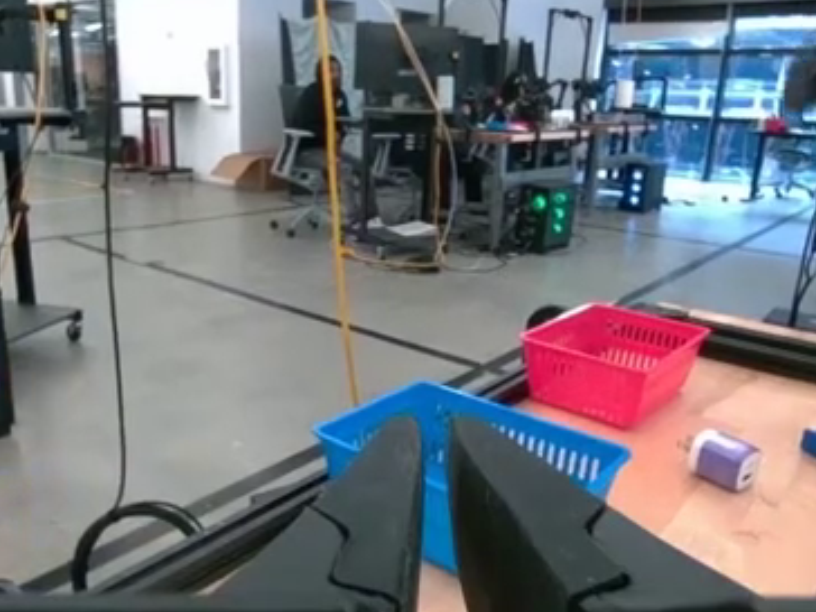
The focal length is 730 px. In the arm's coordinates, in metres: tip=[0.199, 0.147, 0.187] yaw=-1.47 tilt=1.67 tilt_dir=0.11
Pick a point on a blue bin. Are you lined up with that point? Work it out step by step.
Blue bin: at (575, 451)
Spot straight below the gripper: below the image
Error right in the image ≈ 0.120 m
Error up in the image ≈ 0.304 m
Image right, in the arm's axes = (cos(yaw), sin(yaw)) = (cos(-1.47), sin(-1.47)) = (0.101, -0.995)
Image up, in the arm's axes = (-sin(yaw), cos(yaw)) = (0.995, 0.101)
Move = error right * image right + error up * image up = 0.120 * (0.101, -0.995) + 0.304 * (0.995, 0.101) = (0.315, -0.089) m
New position = tip + move = (0.199, 0.147) + (0.315, -0.089) = (0.514, 0.058) m
Length of the move = sqrt(0.315^2 + (-0.089)^2) = 0.327 m
Lined up (within 0.02 m)? 0.327 >= 0.02, so no
